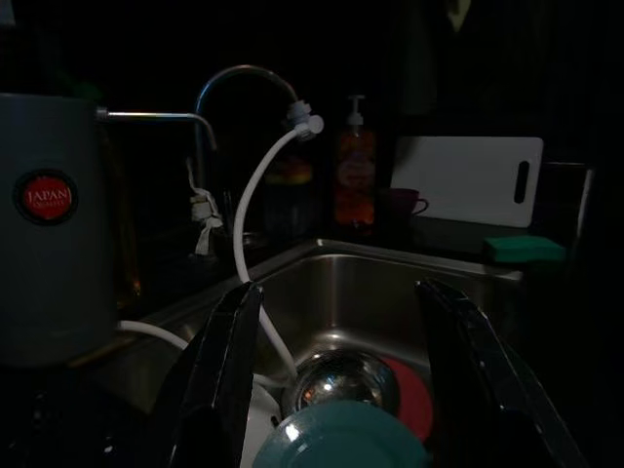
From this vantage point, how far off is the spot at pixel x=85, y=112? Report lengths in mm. about 350 millimeters
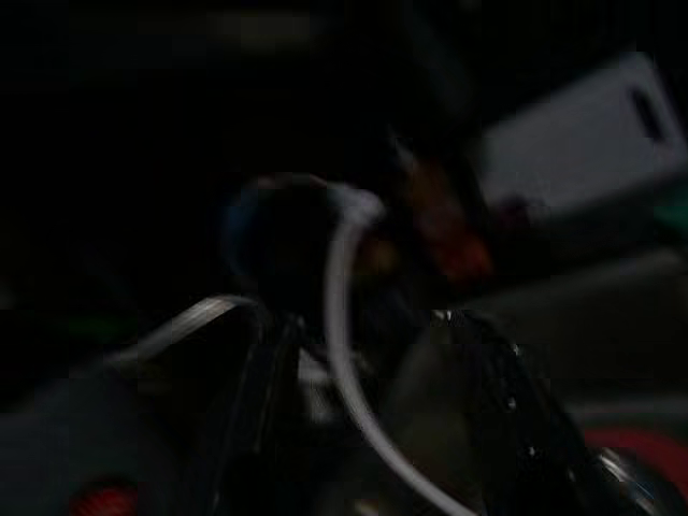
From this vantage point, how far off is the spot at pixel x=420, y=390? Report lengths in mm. about 541 millimeters
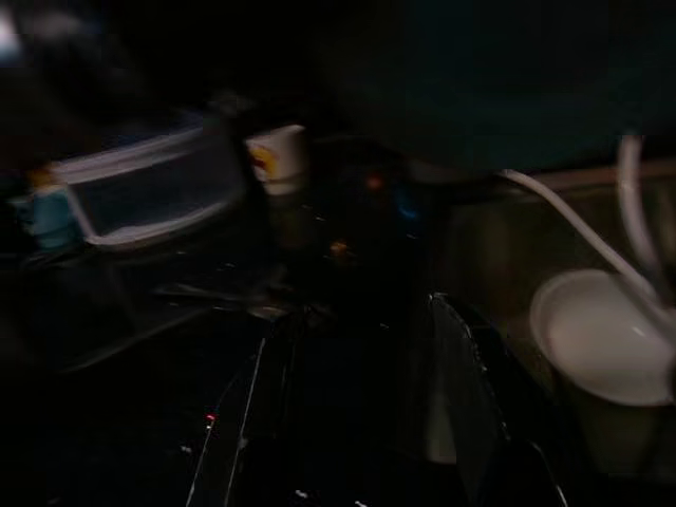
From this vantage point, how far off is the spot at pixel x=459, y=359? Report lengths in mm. about 88 millimeters
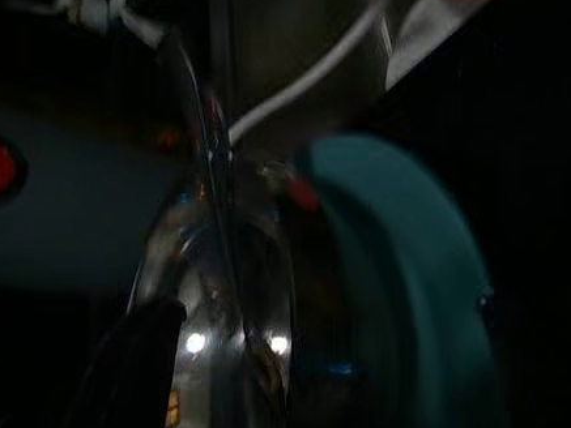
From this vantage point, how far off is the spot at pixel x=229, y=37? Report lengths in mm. about 486 millimeters
